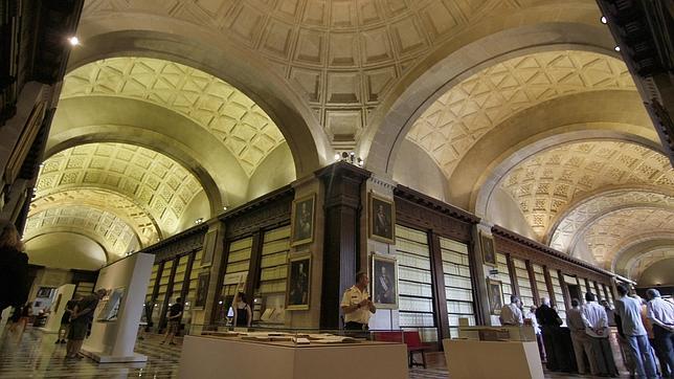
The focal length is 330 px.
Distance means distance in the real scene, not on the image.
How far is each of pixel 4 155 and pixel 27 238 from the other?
74.3 ft

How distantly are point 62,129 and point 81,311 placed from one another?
234 inches

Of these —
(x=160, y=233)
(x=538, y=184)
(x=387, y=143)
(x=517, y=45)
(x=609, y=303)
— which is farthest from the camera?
(x=609, y=303)

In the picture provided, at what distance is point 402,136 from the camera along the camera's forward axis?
28.1 ft

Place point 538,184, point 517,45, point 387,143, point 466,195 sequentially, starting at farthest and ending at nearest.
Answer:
point 538,184
point 466,195
point 387,143
point 517,45

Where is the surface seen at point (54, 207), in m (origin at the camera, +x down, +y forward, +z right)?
(0.96, 17.31, -14.77)

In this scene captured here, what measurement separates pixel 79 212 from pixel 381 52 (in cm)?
2030

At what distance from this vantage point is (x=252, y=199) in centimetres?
1077

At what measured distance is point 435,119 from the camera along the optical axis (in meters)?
9.90

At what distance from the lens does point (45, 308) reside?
2100 cm

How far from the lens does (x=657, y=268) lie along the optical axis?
24.7 metres

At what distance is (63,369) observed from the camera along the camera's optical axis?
4.59m

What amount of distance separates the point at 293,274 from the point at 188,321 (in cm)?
612

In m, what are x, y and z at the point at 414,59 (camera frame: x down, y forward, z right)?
(-3.10, 7.87, 1.86)

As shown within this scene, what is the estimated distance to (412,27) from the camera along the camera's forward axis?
7645mm

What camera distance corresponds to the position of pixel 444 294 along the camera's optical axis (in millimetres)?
8836

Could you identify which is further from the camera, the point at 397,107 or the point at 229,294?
the point at 229,294

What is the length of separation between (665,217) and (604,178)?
8.63 m

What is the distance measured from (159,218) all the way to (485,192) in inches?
564

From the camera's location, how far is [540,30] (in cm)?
641

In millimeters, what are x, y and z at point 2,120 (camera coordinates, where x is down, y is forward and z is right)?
(-684, 3297, -3335)

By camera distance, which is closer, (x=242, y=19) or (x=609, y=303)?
(x=242, y=19)

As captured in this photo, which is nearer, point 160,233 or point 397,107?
point 397,107
